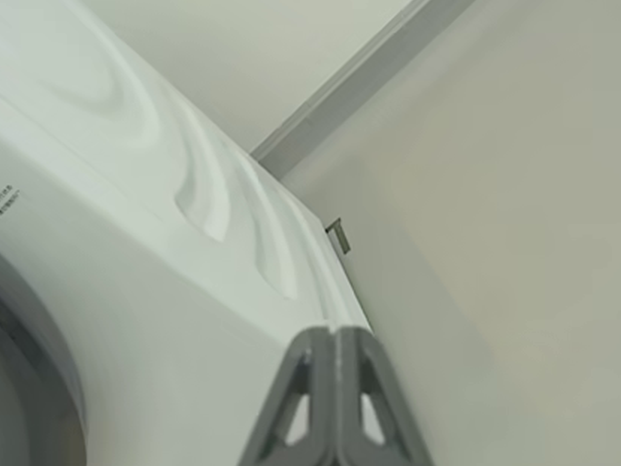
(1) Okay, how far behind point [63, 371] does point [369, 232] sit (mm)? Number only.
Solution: 481
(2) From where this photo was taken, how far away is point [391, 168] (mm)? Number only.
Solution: 1015
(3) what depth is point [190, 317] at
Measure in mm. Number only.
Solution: 514
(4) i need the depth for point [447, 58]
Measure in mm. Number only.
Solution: 1105
